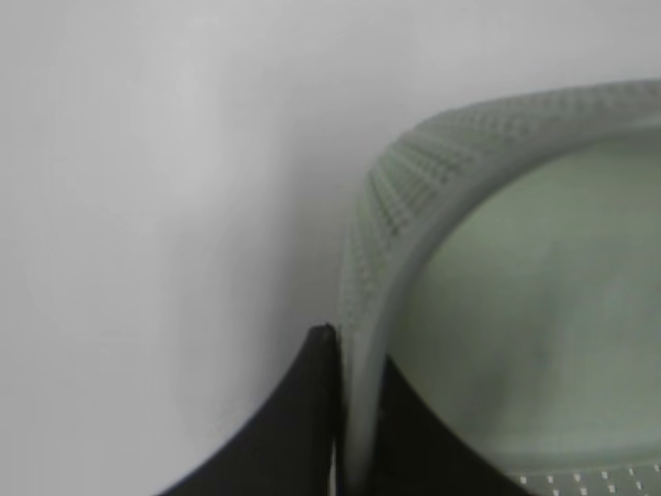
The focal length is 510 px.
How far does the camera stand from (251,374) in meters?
0.249

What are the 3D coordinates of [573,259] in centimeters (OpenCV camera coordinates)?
(8.1, 0.9, 17.2)

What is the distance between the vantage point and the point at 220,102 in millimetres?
222

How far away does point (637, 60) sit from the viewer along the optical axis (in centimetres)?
22.7

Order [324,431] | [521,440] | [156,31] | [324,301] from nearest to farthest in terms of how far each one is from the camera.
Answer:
[324,431] < [521,440] < [156,31] < [324,301]

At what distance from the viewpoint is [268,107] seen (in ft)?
0.733

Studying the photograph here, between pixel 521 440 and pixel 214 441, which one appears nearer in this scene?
pixel 521 440

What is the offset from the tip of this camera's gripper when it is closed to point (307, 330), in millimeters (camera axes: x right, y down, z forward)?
(-15, 14, 125)

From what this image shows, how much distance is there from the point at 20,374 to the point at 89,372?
1.26 inches

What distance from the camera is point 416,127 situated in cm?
22.1

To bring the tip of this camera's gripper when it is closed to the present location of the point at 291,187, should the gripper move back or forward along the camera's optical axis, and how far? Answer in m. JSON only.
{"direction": "forward", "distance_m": 0.111}

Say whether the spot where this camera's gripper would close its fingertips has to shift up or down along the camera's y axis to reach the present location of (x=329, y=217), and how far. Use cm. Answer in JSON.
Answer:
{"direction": "up", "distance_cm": 4.0}

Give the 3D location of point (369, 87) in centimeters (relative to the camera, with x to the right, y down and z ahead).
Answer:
(1.6, -6.4, 22.4)

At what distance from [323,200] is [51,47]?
131 millimetres

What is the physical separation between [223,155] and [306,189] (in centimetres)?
4.0

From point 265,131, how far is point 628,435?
0.186 metres

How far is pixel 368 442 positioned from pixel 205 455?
210 millimetres

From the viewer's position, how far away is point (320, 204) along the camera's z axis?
233mm

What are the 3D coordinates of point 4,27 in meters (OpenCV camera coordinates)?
(-0.136, -0.085, 0.211)

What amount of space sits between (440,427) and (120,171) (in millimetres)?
193

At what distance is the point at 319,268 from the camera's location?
0.240m

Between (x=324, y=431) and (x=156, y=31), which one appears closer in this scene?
(x=324, y=431)

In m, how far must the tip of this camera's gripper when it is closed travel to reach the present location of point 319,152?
0.129

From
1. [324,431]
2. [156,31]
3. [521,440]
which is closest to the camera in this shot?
[324,431]

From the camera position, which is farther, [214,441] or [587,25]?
[214,441]

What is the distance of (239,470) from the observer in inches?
2.58

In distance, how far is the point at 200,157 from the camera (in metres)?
0.226
